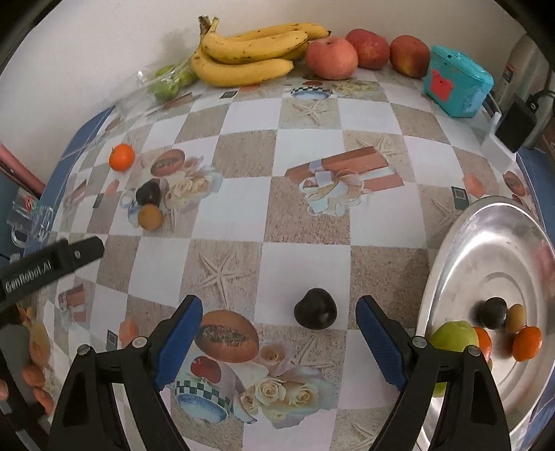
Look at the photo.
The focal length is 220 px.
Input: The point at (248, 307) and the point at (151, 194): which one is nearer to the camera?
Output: Looking at the point at (248, 307) and the point at (151, 194), the camera sits closer to the point at (248, 307).
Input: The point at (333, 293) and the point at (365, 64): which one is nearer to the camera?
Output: Looking at the point at (333, 293) and the point at (365, 64), the camera sits closer to the point at (333, 293).
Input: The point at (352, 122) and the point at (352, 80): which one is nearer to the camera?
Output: Looking at the point at (352, 122) and the point at (352, 80), the camera sits closer to the point at (352, 122).
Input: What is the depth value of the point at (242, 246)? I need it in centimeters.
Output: The point at (242, 246) is at a depth of 16.8 centimetres.
